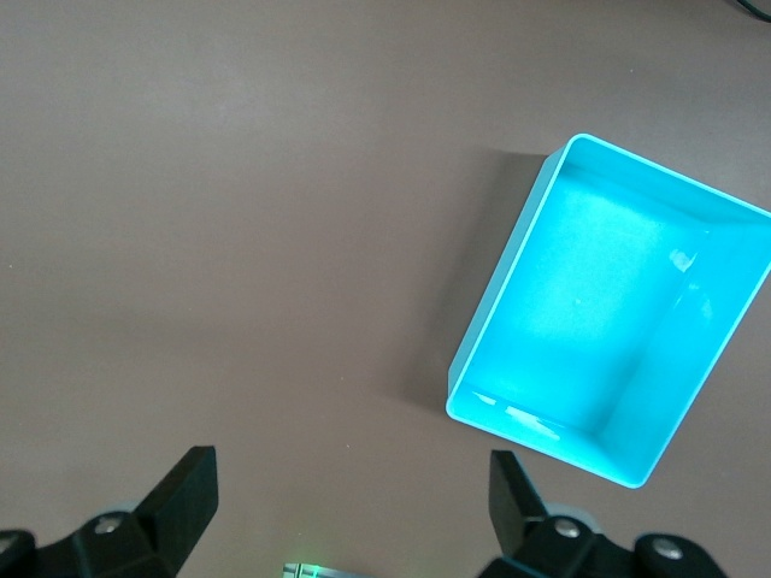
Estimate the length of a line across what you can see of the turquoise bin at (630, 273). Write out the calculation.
Physical span: about 32.2 cm
Edges: (547, 453), (675, 174)
Span in the image = sqrt((675 - 547)^2 + (453 - 174)^2) = 307 px
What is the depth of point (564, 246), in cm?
56.8
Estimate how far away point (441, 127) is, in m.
0.55
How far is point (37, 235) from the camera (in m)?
0.59
